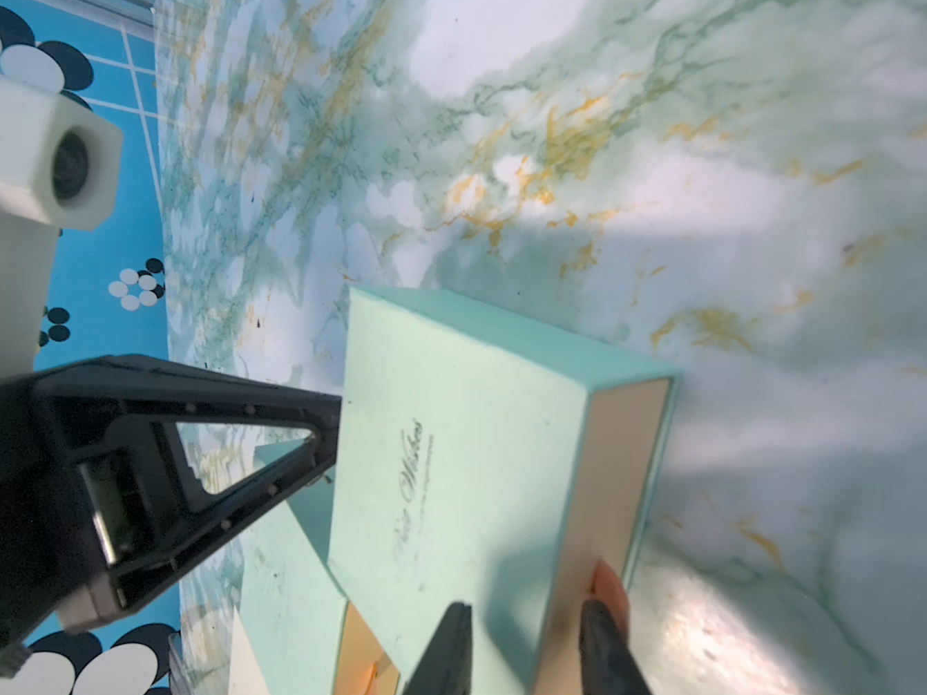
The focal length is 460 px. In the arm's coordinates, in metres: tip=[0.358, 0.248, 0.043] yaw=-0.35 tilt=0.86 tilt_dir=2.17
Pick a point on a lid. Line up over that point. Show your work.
Lid: pixel (468, 445)
Spot straight below the gripper: (514, 629)
Gap right in the picture ≈ -0.011 m
Gap up in the picture ≈ 0.034 m
Picture right, in the arm's axes = (cos(yaw), sin(yaw)) = (cos(-0.35), sin(-0.35)) = (0.939, -0.343)
Picture up, in the arm's axes = (-sin(yaw), cos(yaw)) = (0.343, 0.939)
Move = gap right * picture right + gap up * picture up = -0.011 * (0.939, -0.343) + 0.034 * (0.343, 0.939) = (0.001, 0.036) m
Target = tip + move = (0.358, 0.248) + (0.001, 0.036) = (0.359, 0.284) m
Length of the move = sqrt(0.001^2 + 0.036^2) = 0.036 m
Lined up before moving (within 0.02 m)? 0.036 >= 0.02, so no
